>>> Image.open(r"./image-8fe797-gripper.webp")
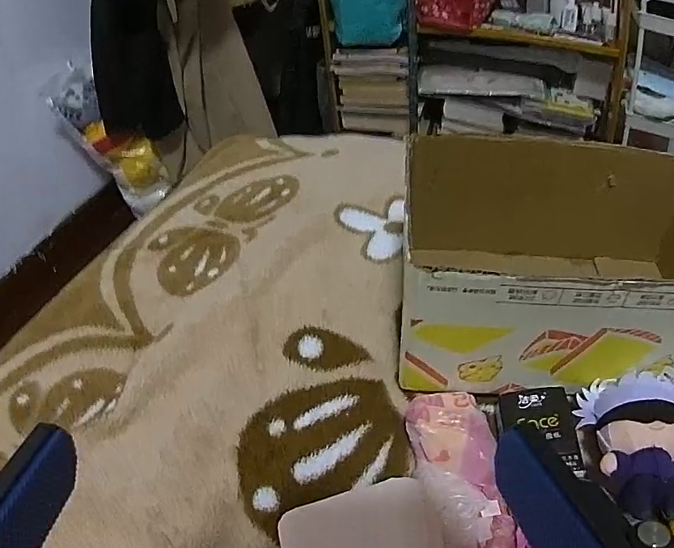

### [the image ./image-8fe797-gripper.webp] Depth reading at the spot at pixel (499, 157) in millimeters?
346 millimeters

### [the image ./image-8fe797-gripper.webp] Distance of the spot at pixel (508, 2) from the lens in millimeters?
1031 millimeters

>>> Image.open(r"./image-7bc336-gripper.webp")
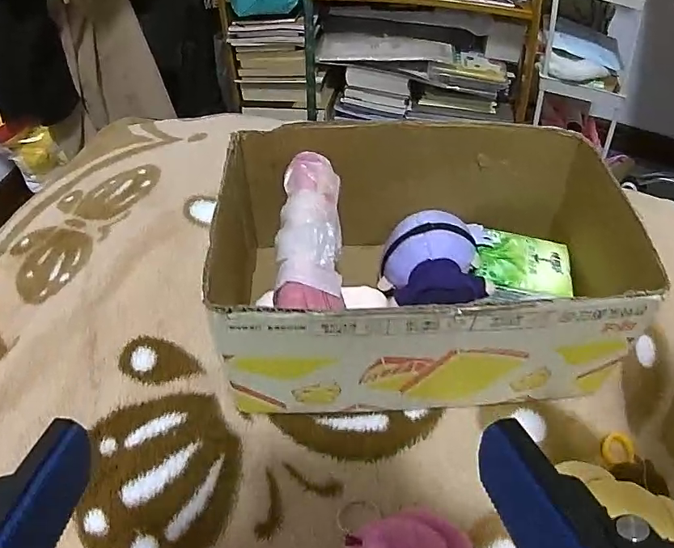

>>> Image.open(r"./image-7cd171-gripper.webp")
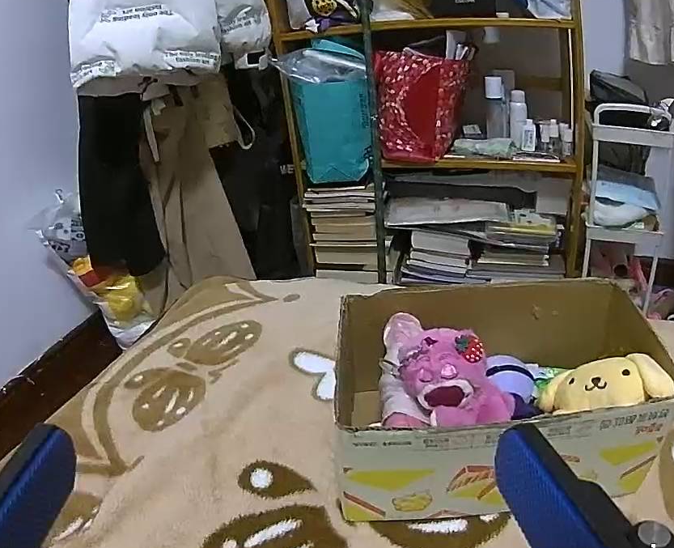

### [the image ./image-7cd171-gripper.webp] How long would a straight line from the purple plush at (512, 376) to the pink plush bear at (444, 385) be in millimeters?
123 millimeters

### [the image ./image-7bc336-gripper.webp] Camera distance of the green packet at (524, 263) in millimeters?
331 millimeters

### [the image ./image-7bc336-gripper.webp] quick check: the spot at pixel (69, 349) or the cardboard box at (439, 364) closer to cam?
The cardboard box at (439, 364)

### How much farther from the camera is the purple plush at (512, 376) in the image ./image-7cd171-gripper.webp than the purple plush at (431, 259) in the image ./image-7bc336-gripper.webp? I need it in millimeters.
66 millimeters

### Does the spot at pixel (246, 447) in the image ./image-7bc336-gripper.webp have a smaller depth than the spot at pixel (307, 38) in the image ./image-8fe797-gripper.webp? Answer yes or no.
Yes

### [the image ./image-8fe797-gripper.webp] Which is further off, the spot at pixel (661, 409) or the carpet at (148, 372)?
The carpet at (148, 372)

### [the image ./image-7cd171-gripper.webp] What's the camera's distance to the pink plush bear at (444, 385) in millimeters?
287 millimeters

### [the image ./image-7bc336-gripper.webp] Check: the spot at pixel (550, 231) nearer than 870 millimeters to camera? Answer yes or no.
Yes

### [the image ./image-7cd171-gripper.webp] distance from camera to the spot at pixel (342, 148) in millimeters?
1116 millimeters

